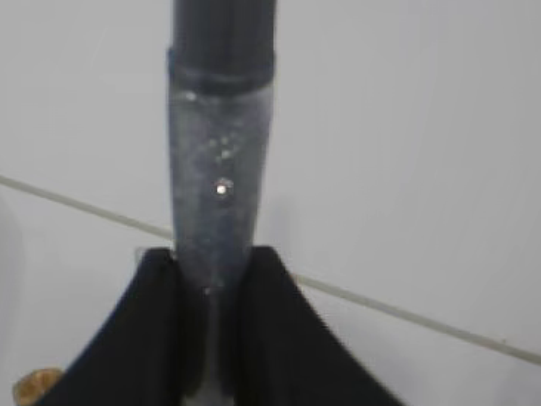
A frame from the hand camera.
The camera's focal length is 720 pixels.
Between the point at (351, 154) and the point at (30, 325), the one lying at greater depth is the point at (351, 154).
Between the point at (358, 208) and the point at (195, 334), the one lying at greater depth is the point at (358, 208).
